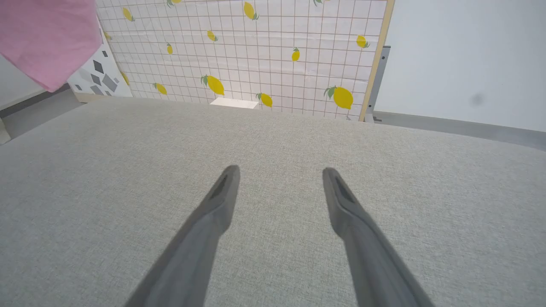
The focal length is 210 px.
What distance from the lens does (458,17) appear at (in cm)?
73.3

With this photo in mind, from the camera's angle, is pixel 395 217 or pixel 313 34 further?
pixel 313 34

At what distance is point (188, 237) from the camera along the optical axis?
67 mm

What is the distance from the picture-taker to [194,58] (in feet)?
3.101

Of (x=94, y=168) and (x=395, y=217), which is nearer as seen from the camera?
(x=395, y=217)

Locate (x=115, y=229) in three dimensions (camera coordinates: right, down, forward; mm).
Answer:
(-169, 83, 221)

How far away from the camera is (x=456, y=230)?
21.1 cm

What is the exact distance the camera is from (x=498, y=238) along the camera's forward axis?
202mm

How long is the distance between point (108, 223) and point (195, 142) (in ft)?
0.520

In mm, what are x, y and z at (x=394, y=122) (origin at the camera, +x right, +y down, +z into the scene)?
(601, -151, 1033)

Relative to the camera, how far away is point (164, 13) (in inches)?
33.72

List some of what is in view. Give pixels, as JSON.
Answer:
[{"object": "garment", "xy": [43, 43]}]

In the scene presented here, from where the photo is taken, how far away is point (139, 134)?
364 millimetres

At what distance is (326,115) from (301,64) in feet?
0.796

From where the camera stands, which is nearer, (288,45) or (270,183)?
(270,183)

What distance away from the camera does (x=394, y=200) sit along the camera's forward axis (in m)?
0.241

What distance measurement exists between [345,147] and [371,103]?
0.801 metres

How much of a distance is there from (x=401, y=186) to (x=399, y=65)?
843 millimetres
